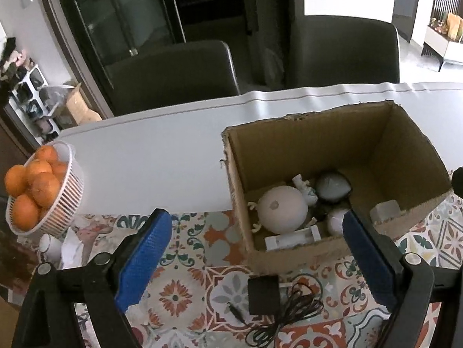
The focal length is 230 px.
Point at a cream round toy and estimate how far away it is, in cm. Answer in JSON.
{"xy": [283, 208], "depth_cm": 30.5}
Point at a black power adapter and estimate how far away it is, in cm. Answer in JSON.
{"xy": [262, 294], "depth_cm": 25.2}
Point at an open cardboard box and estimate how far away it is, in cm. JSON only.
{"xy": [404, 133], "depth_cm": 26.6}
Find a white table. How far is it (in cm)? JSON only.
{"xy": [154, 152], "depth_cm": 46.6}
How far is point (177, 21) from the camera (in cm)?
119.5
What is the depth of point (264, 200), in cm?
32.3
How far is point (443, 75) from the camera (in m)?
1.829
